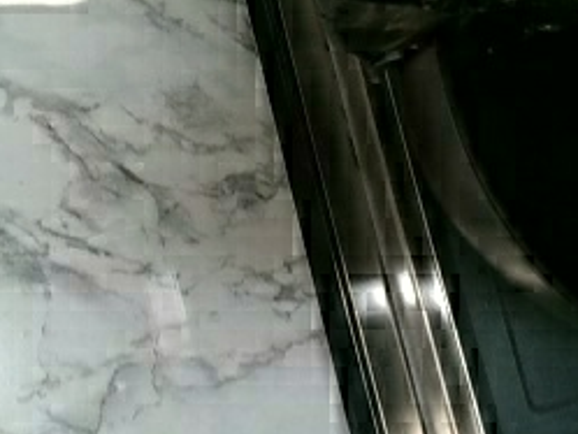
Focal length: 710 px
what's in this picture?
a white marble-patterned surface with grey veins on the left, next to a shiny dark metallic edge or frame and a dark area on the right.
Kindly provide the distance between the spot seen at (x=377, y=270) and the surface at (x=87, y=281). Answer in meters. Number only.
0.096
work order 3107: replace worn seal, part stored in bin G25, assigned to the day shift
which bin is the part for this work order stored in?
bin G25
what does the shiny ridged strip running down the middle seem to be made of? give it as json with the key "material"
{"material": "metal"}
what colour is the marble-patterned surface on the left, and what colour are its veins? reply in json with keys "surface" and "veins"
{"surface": "white", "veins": "grey"}
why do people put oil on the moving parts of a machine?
oil cuts down friction, so the parts move smoothly and wear out more slowly.
